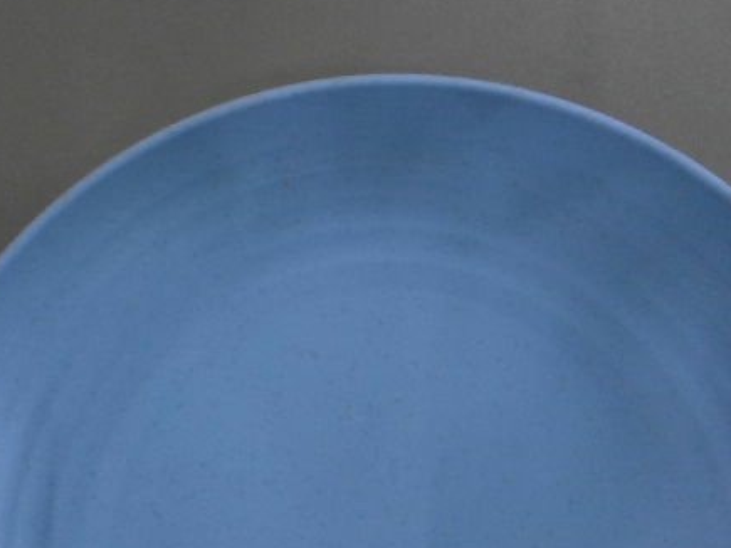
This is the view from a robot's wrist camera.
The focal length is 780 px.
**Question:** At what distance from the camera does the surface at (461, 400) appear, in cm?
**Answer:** 19.2 cm

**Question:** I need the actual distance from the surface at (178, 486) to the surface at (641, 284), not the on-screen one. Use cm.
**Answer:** 12.0 cm

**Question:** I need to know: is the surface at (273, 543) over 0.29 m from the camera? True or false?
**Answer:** false

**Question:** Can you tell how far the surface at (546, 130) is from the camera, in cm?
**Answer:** 17.6 cm

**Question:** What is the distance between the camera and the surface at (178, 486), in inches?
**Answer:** 7.4 in

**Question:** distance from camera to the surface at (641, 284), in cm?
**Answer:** 18.8 cm

